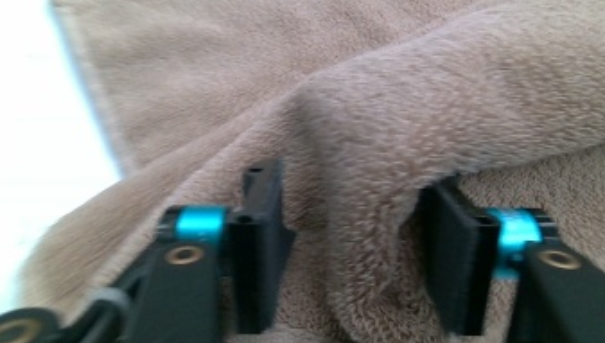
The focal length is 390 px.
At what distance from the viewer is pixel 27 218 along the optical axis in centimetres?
14.2

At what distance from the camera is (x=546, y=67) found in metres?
0.094

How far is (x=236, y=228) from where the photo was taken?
0.248ft

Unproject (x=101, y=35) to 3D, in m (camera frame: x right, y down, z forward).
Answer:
(-0.096, -0.066, 0.186)

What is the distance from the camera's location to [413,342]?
0.293 feet

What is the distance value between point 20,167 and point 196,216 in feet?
0.367

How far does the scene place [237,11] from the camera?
0.666 feet

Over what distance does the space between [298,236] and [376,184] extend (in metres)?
0.030

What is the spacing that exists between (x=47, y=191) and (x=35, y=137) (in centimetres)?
2.6

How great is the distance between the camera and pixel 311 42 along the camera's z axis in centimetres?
19.6

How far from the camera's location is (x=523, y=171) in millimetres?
122

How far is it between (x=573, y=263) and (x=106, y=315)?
0.258 feet

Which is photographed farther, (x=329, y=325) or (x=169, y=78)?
(x=169, y=78)

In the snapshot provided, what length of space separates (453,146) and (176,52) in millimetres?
144

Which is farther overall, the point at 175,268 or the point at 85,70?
the point at 85,70

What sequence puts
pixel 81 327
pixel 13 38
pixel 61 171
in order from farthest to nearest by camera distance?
1. pixel 13 38
2. pixel 61 171
3. pixel 81 327

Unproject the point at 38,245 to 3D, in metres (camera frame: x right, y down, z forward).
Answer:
(-0.090, 0.025, 0.133)

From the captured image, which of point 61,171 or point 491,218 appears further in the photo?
point 61,171

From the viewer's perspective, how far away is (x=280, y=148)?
0.109 m

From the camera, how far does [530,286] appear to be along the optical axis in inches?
2.55

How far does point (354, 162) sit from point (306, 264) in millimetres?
32

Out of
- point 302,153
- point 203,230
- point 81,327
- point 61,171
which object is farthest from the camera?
point 61,171

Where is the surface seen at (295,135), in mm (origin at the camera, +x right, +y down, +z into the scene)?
(-2, -10, 107)
